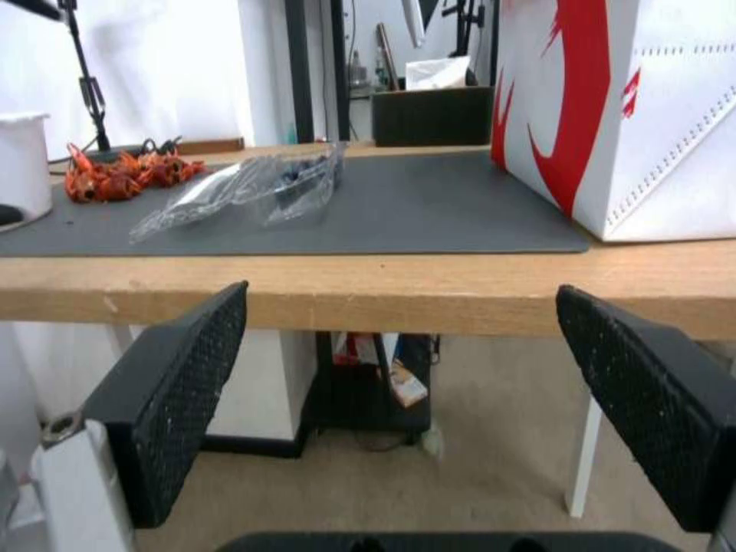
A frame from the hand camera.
What's the camera depth reading for the surface at (371, 376)?
=> around 136.7 cm
what depth is the surface at (614, 358) at
=> around 9.3 cm
How much distance separates the camera from the surface at (478, 122)?
=> around 69.2 cm
Give me the range from the camera to the surface at (144, 441).
=> around 6.7 cm
what depth is the surface at (474, 104) at
=> around 68.5 cm
What's the depth to the surface at (97, 305)?
=> around 27.7 cm
How far does the camera sit from the surface at (451, 80)?
=> around 72.3 cm
I need the actual distance from the surface at (371, 376) to the surface at (474, 104), not the on-screen one.
=> around 87.2 cm
